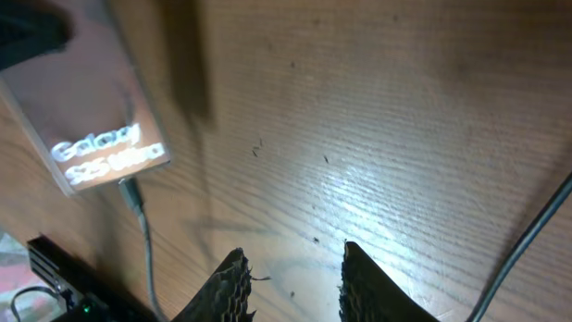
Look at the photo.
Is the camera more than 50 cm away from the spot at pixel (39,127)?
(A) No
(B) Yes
A
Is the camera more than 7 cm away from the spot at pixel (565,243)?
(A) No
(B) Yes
B
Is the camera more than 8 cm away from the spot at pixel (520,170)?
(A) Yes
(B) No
A
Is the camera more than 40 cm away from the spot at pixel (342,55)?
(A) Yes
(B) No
B
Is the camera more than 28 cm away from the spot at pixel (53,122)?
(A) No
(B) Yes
A
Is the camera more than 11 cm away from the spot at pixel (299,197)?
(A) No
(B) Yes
B
